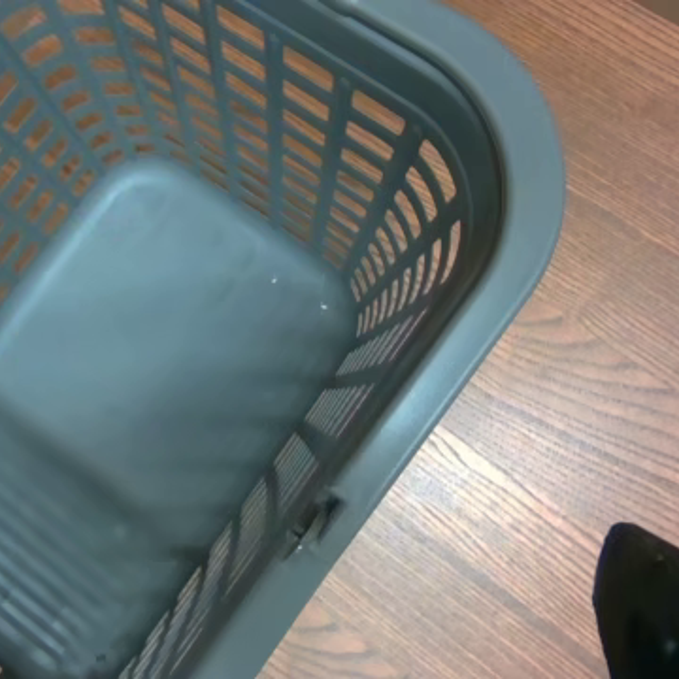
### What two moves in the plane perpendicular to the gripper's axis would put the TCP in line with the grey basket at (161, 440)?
Move the gripper 7.5 cm to the left and 19.2 cm down.

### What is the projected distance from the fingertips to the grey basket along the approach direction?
Close to 30.3 cm.

